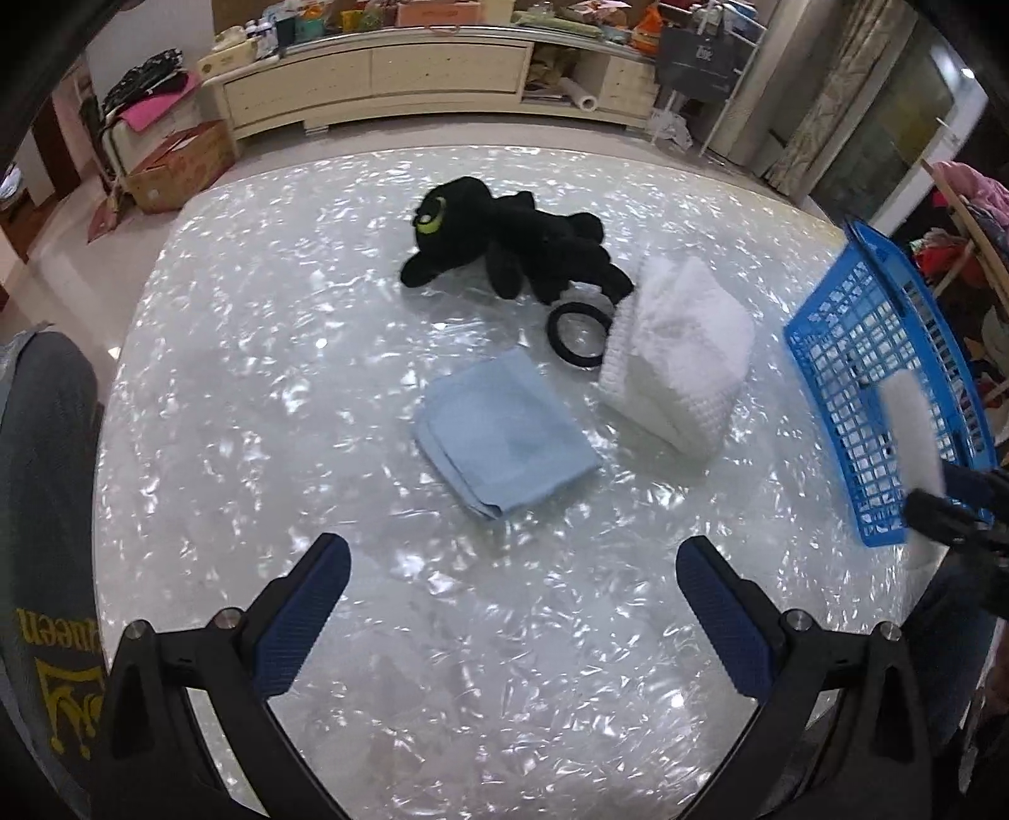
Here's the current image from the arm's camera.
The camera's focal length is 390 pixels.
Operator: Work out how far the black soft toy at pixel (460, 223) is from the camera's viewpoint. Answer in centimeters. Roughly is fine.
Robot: Roughly 20 cm.
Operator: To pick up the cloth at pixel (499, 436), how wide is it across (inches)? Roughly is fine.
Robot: Looks like 3 in.
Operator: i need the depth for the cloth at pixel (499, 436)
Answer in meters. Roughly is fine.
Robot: 0.20 m or so.
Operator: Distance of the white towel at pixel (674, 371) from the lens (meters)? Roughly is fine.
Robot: I'd say 0.19 m.
